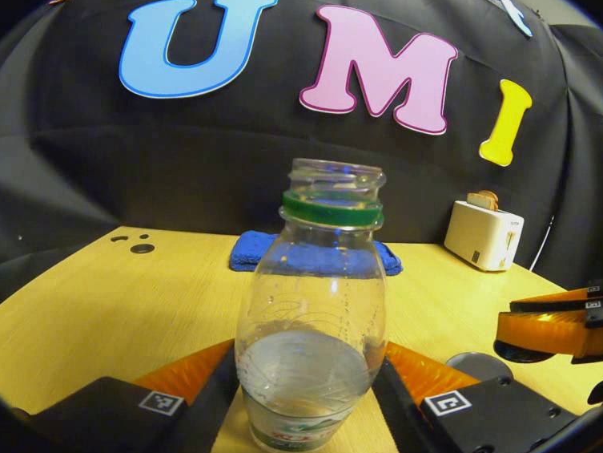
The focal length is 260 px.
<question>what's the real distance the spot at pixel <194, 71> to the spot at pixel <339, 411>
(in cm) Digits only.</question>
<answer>54.5</answer>
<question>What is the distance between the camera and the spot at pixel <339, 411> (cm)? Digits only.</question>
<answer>8.4</answer>
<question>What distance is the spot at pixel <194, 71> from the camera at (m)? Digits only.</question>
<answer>0.365</answer>
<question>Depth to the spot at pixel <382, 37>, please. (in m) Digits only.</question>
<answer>0.369</answer>
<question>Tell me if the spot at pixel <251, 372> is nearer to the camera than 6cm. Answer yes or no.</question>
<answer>no</answer>
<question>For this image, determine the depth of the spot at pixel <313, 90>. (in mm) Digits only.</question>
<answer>422</answer>
